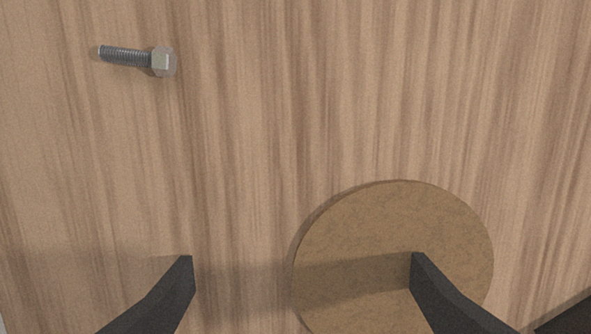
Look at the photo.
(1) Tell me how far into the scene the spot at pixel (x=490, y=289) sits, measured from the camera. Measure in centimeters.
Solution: That's 14 centimeters.
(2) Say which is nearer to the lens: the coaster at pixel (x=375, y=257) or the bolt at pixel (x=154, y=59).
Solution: The bolt sits closer.
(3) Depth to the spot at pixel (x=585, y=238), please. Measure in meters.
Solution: It's 0.14 meters away.
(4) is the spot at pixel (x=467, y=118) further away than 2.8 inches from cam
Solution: yes
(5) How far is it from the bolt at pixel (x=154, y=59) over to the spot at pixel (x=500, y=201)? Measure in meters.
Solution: Estimated: 0.15 meters.
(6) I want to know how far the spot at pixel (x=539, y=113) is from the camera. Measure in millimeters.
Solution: That's 122 millimeters.
